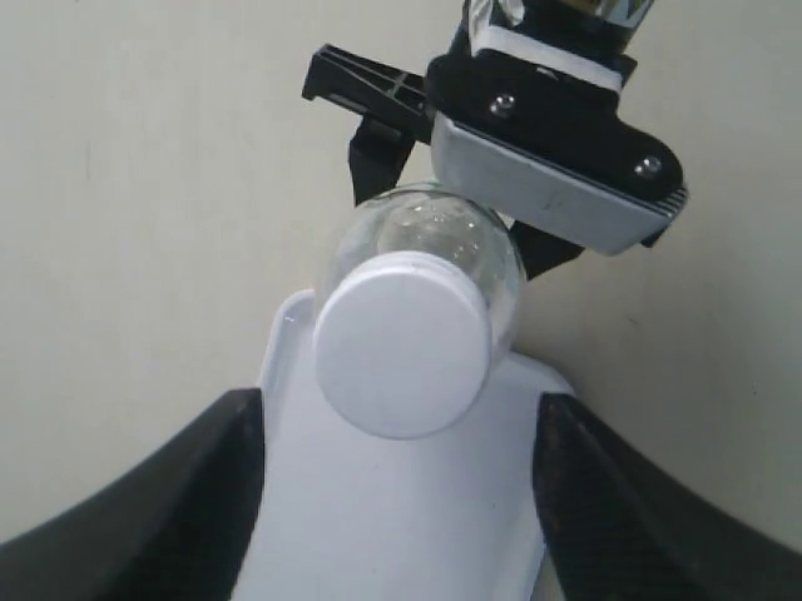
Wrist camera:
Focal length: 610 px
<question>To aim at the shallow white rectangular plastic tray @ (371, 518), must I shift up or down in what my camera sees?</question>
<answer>Down.</answer>
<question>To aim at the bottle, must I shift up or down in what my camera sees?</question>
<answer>Up.</answer>
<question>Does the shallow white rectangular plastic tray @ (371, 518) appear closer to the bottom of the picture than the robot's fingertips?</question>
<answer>Yes.</answer>
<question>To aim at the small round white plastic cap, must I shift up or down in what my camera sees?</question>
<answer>Up.</answer>
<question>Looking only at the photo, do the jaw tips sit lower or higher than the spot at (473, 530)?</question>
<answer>Higher.</answer>
